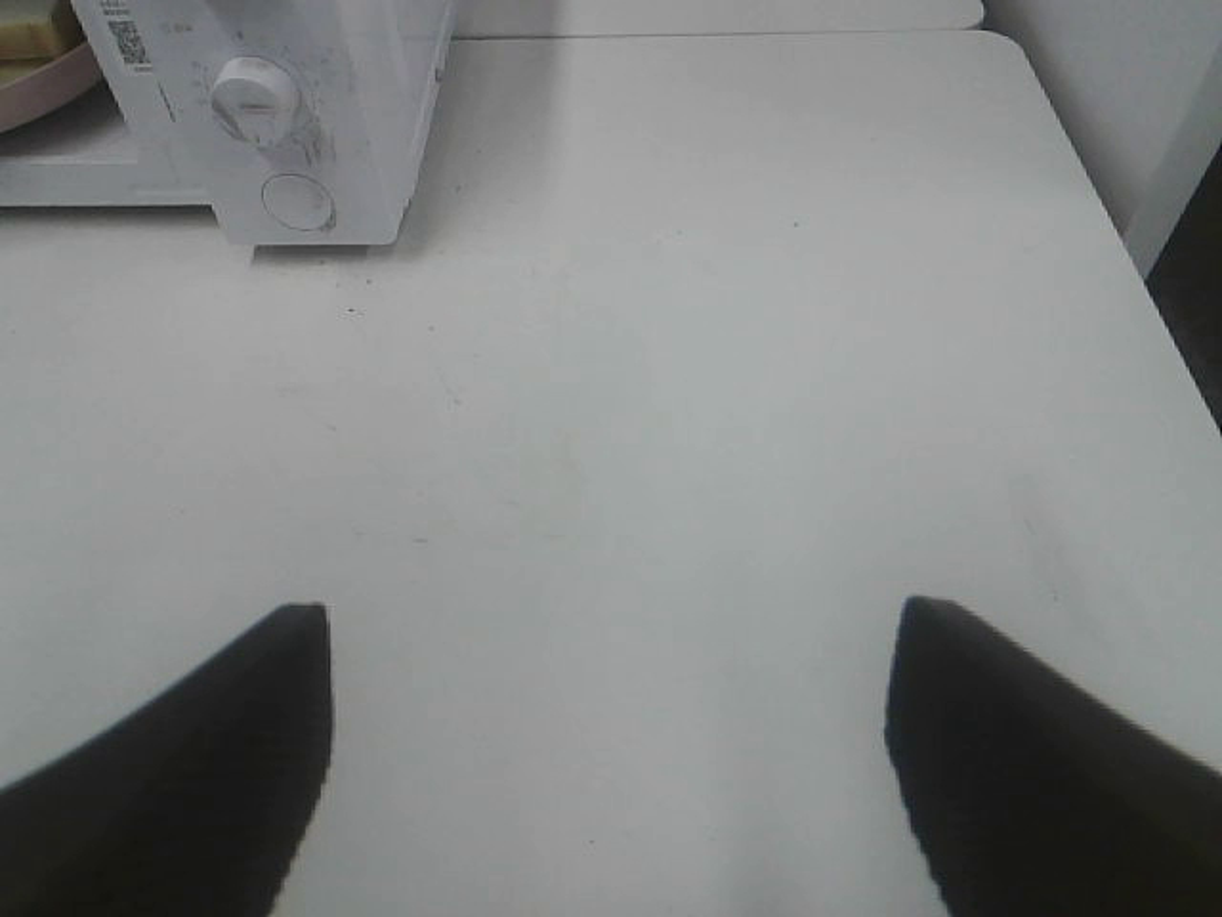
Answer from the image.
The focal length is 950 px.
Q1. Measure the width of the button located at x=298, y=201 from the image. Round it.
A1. 4 cm.

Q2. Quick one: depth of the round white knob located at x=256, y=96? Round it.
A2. 43 cm.

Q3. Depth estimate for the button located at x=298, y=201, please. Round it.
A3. 50 cm.

